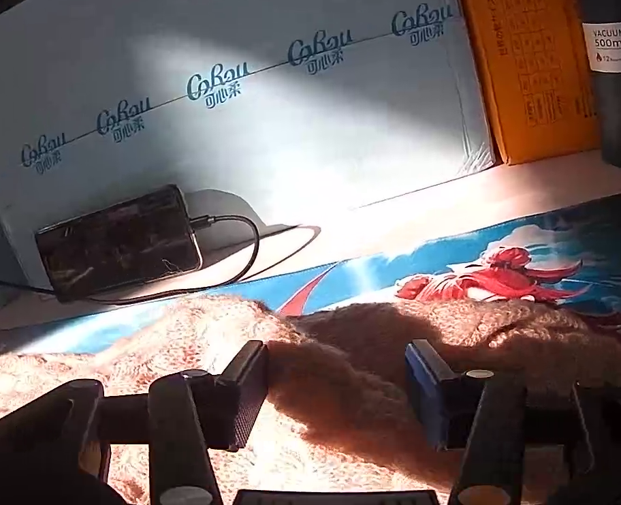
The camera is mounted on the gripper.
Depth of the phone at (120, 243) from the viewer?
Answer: It's about 16.6 inches away.
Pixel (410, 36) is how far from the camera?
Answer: Maybe 15.0 inches.
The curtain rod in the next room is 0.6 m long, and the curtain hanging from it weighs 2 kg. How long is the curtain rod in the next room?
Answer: 0.6 m
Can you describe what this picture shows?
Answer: A gripper with open jaws is over a pinkish knitted fabric on a colourful illustrated mat, with a dark device plugged into a cable leaning on a pale box, and an orange box and a dark bottle to the right.
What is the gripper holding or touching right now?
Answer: The open jaws are at a fuzzy pinkish knitted fabric, but they don't appear to have closed on anything.
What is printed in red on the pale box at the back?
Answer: The repeated brand print on the pale box is blue, not red.
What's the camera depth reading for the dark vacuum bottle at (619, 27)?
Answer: I'd estimate 11.6 inches.
